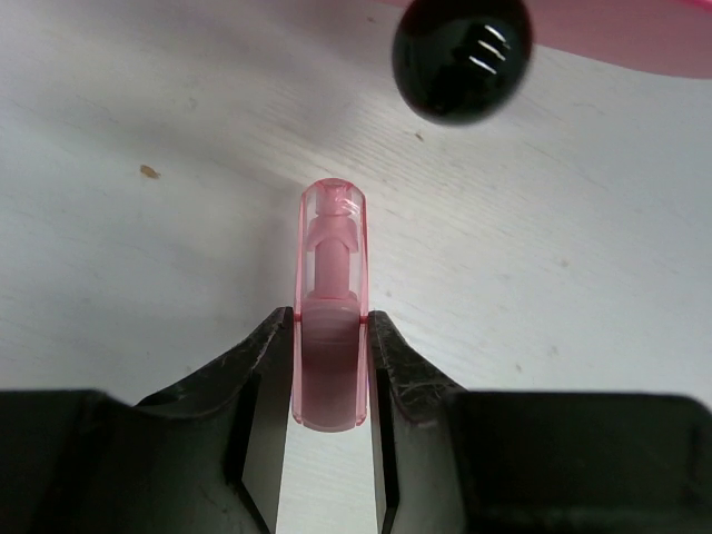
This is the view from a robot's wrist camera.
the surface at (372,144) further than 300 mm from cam No.
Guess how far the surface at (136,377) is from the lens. Approximately 176 mm.
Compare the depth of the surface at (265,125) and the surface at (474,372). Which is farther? The surface at (474,372).
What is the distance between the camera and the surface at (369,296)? Approximately 190 mm.
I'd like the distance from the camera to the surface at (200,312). Approximately 176 mm.
